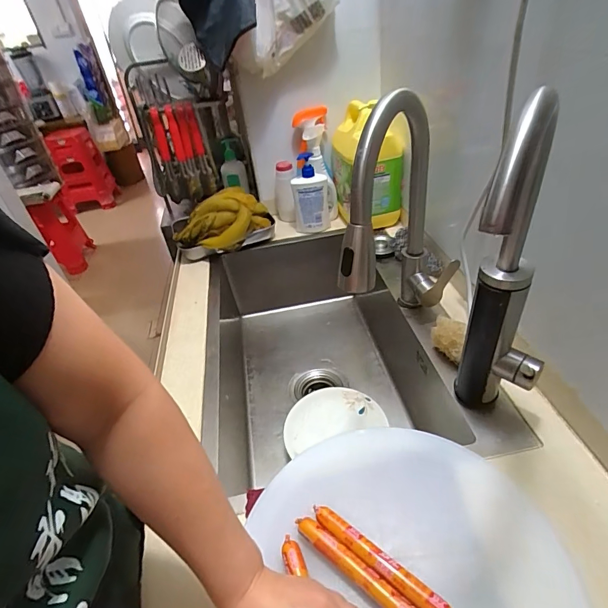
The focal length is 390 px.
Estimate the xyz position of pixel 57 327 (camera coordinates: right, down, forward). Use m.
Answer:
(-0.162, 0.016, 0.260)

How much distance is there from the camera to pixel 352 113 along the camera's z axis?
3.171 feet

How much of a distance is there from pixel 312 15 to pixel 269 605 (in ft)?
3.371

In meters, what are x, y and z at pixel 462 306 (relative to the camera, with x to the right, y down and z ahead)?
(0.305, 0.005, 0.757)

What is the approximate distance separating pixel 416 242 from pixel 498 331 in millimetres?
258

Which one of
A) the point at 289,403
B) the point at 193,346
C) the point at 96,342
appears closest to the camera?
the point at 96,342

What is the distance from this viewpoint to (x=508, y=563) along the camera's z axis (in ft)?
1.345

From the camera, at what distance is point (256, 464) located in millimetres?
764

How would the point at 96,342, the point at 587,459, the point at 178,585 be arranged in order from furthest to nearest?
1. the point at 587,459
2. the point at 178,585
3. the point at 96,342

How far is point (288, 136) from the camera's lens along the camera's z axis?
98.6 cm

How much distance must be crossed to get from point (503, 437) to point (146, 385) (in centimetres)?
45.9

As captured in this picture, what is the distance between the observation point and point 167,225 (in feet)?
3.857

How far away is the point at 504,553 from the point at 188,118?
1.094 meters

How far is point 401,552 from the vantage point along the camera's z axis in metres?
0.430

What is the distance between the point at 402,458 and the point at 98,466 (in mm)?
354

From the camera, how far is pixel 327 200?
102.0 cm

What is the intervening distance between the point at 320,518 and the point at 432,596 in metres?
0.131

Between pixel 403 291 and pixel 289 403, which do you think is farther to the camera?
pixel 289 403

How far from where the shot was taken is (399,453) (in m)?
0.510

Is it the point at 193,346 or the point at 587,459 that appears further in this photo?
the point at 193,346

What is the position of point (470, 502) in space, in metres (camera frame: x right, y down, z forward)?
(0.193, 0.230, 0.457)

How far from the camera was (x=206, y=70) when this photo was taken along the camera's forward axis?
945 mm

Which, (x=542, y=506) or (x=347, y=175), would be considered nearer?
(x=542, y=506)
